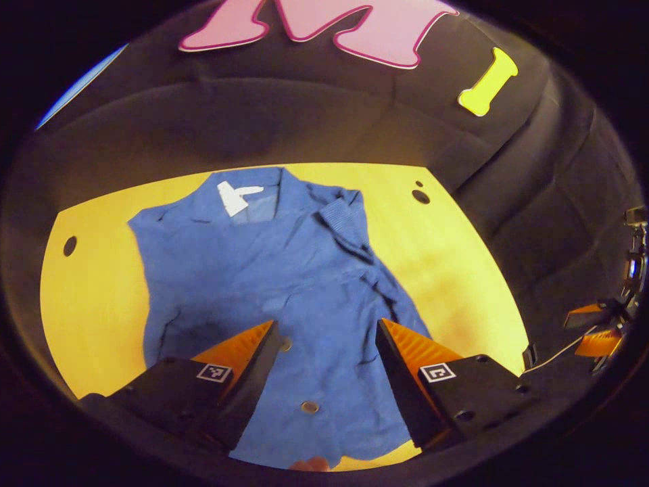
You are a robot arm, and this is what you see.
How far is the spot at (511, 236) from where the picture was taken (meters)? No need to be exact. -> Approx. 0.67 m.
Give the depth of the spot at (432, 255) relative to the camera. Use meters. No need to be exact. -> Approx. 0.38 m.
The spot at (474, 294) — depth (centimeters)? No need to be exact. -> Approx. 35 cm.
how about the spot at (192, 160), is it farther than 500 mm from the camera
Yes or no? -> No.
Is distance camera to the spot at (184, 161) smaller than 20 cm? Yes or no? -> No.
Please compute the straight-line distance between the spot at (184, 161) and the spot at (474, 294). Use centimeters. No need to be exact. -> Approx. 63 cm.
